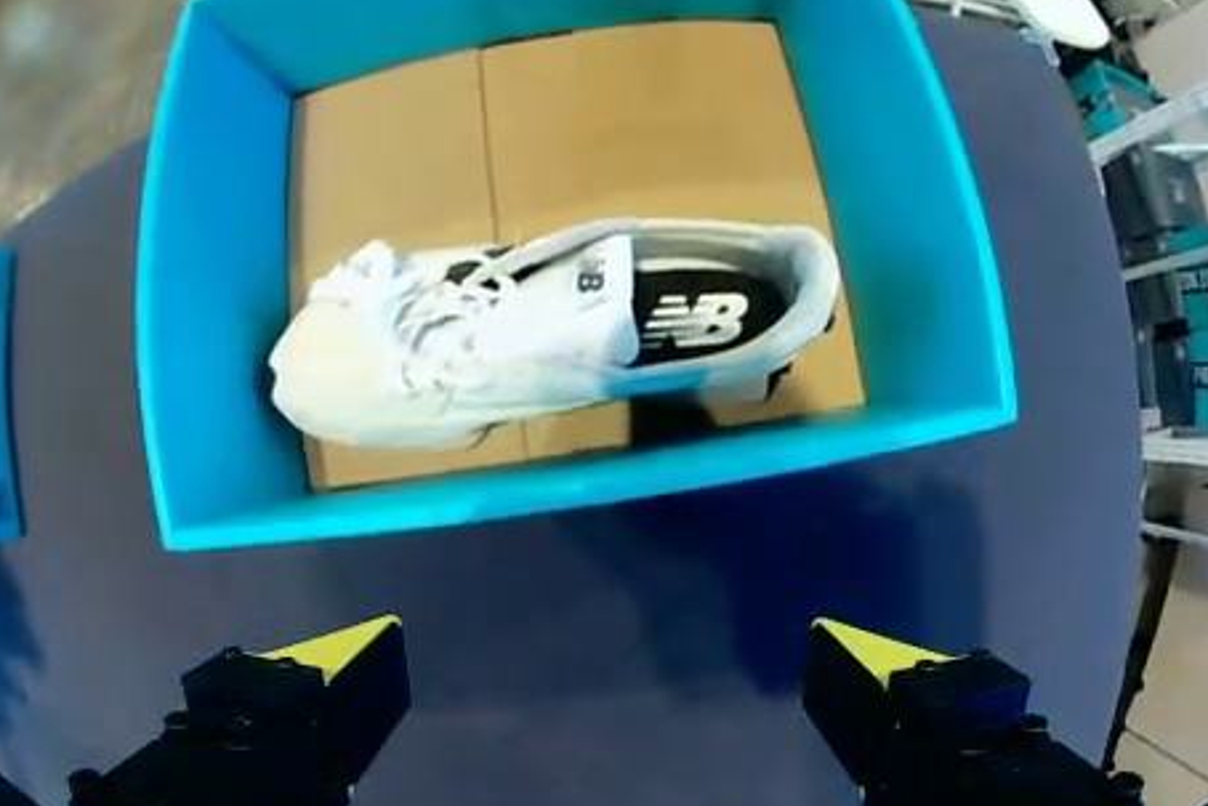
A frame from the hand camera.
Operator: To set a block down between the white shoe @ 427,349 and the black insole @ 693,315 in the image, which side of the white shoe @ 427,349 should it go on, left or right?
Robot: right
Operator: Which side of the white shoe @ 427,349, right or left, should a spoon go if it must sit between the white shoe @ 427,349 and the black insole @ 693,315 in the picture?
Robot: right
